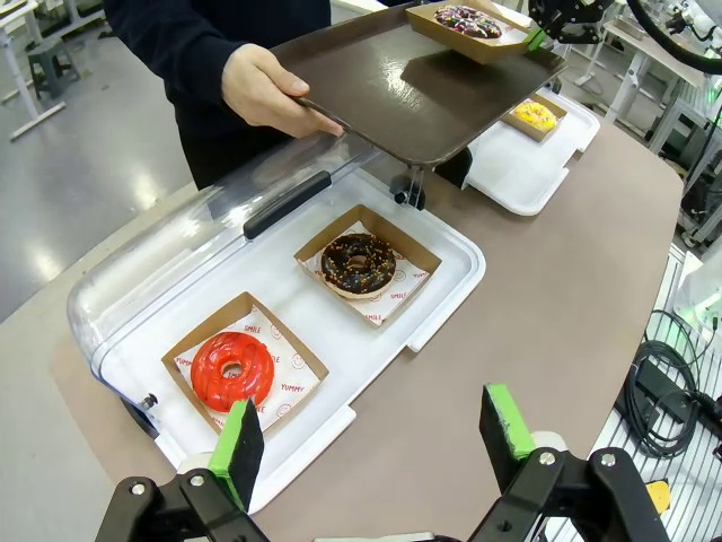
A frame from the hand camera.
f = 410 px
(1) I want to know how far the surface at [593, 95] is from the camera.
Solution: It's roughly 245.7 cm from the lens.
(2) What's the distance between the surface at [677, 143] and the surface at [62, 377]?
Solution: I'd say 293.9 cm.
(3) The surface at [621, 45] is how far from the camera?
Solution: 316.4 cm, roughly.
